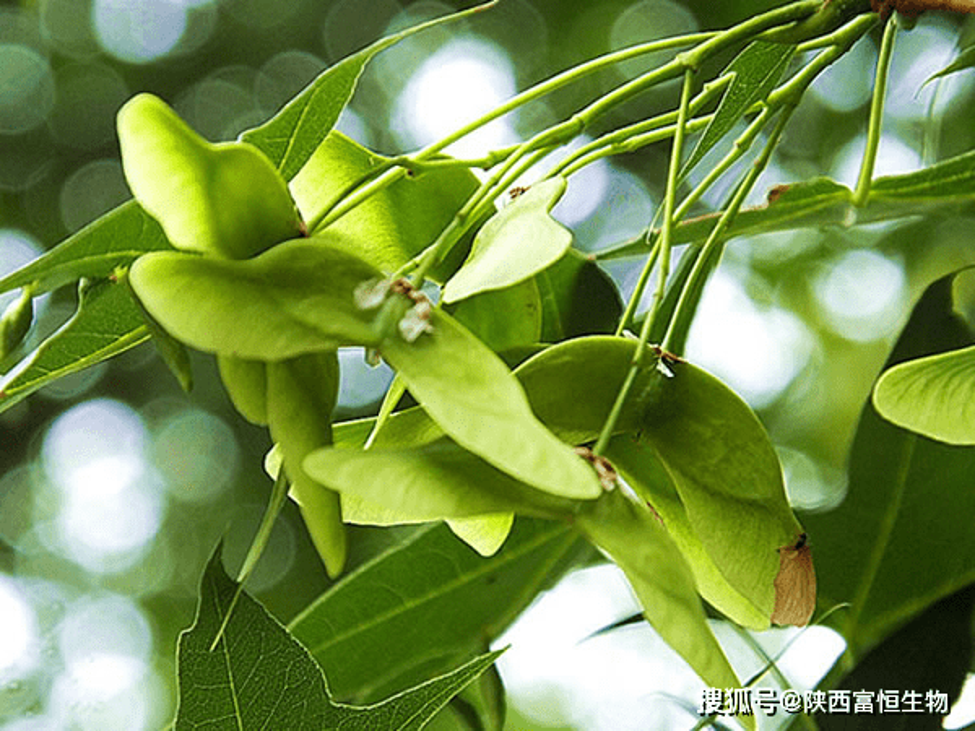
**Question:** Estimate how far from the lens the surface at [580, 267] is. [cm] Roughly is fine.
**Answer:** 33cm.

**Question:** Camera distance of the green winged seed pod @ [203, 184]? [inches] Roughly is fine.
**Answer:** 8in.

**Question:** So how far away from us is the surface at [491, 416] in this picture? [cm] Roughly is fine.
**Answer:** 20cm.

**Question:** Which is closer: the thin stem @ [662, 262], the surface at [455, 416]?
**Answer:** The surface at [455, 416].

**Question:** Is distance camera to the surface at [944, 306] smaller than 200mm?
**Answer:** No.

